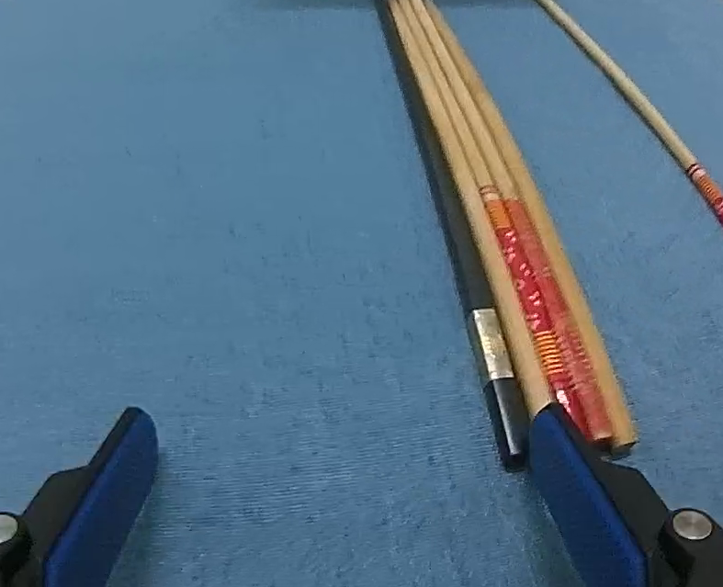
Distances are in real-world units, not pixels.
The point at (156, 445) and the point at (95, 509) sit about 0.034 m from each other.
By my estimate, the point at (95, 509) is 0.082 m from the camera.
The camera's distance to the point at (156, 445) comes out to 0.116 m.
With the point at (325, 208) set to zero depth, the point at (87, 73) sits at 0.047 m.
